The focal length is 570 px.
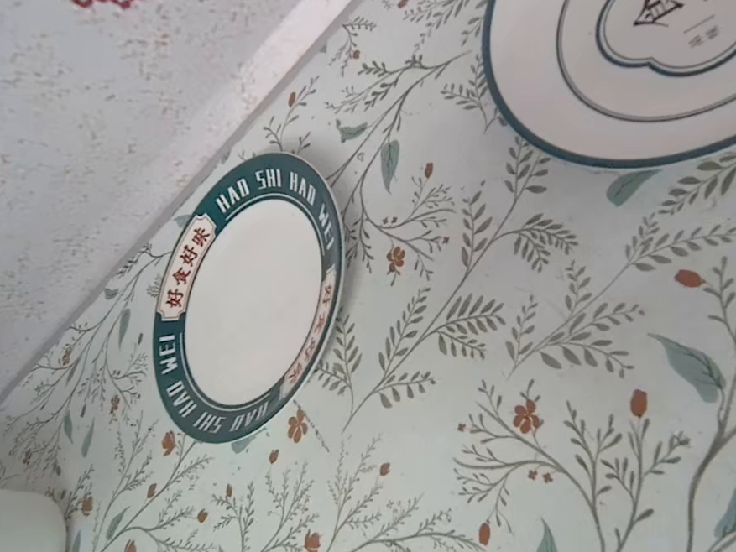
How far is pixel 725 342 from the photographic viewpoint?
0.203 meters

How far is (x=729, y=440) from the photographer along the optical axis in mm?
193

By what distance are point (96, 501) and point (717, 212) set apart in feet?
1.485

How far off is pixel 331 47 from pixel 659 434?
0.321 metres

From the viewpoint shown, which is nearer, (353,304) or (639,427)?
(639,427)

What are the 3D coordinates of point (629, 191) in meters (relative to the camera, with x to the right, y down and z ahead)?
(0.116, -0.035, 0.244)

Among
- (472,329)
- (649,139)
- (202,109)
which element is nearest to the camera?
(649,139)

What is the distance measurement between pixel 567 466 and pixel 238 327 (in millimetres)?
230

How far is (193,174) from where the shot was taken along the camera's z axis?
51.9cm

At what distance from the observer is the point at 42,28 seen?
16.14 inches

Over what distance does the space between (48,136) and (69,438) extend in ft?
0.769

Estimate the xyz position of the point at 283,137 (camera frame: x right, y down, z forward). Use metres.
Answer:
(-0.060, -0.093, 0.418)

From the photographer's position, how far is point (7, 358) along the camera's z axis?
0.624m

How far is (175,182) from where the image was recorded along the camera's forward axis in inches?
20.52

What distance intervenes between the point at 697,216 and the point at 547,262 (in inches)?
2.53

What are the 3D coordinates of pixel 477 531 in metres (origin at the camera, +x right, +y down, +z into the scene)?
(0.049, 0.106, 0.242)

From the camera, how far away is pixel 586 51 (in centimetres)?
27.1

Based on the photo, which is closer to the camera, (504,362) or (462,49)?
(504,362)

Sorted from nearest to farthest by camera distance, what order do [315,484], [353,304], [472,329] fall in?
[472,329] < [315,484] < [353,304]

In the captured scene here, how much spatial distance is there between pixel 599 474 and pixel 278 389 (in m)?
0.185

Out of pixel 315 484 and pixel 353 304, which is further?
pixel 353 304

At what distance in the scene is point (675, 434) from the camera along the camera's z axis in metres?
0.204

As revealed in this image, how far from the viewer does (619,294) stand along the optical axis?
0.233m
